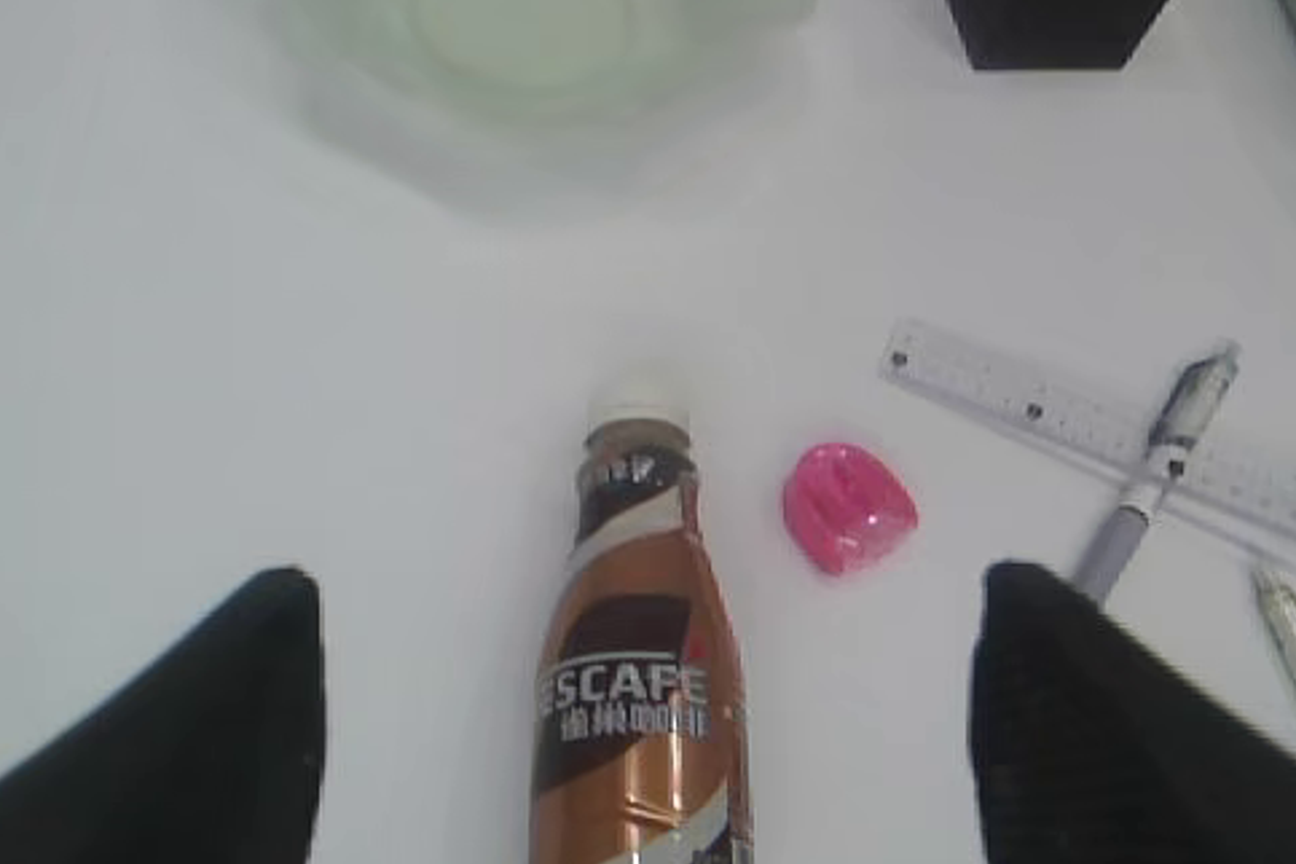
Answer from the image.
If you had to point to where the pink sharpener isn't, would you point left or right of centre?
Left
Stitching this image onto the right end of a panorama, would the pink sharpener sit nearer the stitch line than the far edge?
No
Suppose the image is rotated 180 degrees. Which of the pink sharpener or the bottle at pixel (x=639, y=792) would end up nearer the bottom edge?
The pink sharpener
